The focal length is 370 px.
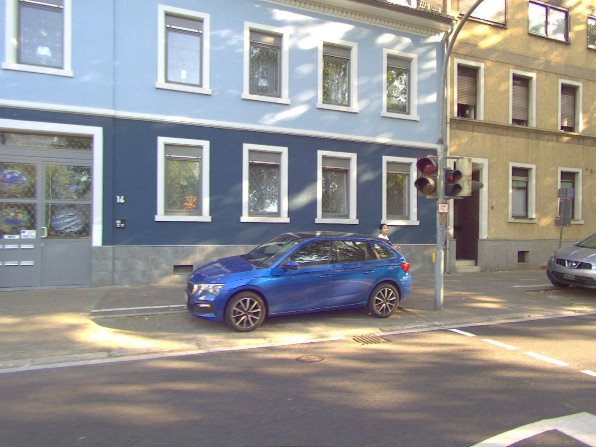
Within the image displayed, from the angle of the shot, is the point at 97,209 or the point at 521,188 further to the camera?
the point at 521,188

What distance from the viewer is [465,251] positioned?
13756 mm

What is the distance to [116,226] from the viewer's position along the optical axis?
360 inches

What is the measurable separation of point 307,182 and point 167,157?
3973 millimetres

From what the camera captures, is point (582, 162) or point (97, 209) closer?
point (97, 209)

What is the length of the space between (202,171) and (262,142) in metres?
1.89

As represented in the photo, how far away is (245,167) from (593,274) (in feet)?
29.3

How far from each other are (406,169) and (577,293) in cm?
566

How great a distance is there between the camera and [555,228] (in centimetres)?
1444

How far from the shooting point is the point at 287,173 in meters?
10.7

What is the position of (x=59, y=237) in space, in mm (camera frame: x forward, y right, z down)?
(8819, -5813, 332)

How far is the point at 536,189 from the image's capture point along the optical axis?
14.2 m

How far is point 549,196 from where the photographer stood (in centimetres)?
1440

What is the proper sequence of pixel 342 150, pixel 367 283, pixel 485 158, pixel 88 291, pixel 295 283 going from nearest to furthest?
pixel 295 283 → pixel 367 283 → pixel 88 291 → pixel 342 150 → pixel 485 158

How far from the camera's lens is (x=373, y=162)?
11.7 metres

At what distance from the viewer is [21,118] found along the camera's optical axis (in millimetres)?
8376

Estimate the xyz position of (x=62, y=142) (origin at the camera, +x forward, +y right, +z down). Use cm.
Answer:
(898, -583, -191)

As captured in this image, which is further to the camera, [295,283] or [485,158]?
[485,158]

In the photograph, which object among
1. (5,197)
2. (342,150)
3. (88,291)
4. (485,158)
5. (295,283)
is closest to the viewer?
(295,283)

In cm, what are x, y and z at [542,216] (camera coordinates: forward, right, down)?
(1427, 940, -26)

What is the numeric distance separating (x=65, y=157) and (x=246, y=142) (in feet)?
14.8

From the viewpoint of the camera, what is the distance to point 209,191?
9.90 meters

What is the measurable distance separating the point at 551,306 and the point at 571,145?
10.2m
